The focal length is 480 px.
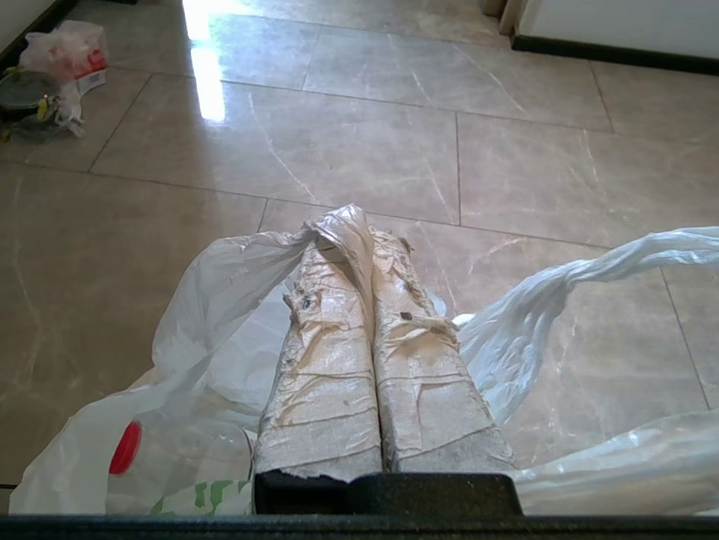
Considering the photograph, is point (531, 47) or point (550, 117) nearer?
point (550, 117)

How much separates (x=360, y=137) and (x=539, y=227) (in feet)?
1.495

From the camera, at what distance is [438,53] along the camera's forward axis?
4.796 ft

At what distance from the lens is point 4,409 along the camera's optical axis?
0.689 metres

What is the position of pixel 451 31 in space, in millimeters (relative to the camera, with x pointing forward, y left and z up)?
(1557, -284, 750)

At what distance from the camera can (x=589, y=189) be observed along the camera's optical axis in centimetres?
115.5

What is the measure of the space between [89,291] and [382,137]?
0.736 meters

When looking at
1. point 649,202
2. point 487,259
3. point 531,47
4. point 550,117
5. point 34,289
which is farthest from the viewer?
point 531,47

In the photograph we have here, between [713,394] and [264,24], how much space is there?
144.4 centimetres

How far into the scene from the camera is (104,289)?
2.747 feet

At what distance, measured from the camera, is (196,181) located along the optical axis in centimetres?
102.8

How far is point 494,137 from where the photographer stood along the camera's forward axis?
1233mm

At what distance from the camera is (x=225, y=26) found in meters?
1.443

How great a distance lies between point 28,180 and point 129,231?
279 mm

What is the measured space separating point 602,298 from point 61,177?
3.714 ft

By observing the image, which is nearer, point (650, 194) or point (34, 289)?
point (34, 289)

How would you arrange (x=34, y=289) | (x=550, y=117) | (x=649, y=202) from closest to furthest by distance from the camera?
(x=34, y=289), (x=649, y=202), (x=550, y=117)

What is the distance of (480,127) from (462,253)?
43.1 cm

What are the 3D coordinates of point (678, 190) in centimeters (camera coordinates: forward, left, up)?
(118.8, -73.7, 18.3)

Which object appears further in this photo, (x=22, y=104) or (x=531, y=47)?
(x=531, y=47)

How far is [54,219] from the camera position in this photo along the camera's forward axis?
92.2cm

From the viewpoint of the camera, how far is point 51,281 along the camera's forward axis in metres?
0.834

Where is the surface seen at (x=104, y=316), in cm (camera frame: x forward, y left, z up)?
(80.6, 44.3, -8.0)
